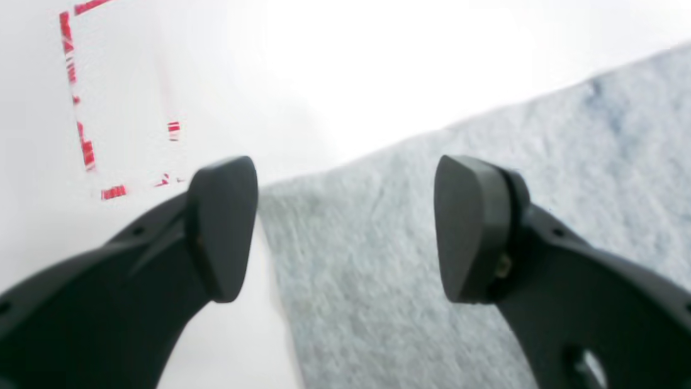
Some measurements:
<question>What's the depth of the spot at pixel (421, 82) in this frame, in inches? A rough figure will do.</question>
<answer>8 in</answer>
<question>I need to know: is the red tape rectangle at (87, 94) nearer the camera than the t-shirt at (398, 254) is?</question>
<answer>no</answer>
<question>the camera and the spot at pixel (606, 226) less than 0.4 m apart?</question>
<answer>yes</answer>
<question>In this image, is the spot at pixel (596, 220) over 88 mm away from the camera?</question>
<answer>yes</answer>
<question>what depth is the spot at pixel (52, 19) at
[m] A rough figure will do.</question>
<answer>0.30 m</answer>
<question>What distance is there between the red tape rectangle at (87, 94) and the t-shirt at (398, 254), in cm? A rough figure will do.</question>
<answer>28 cm</answer>
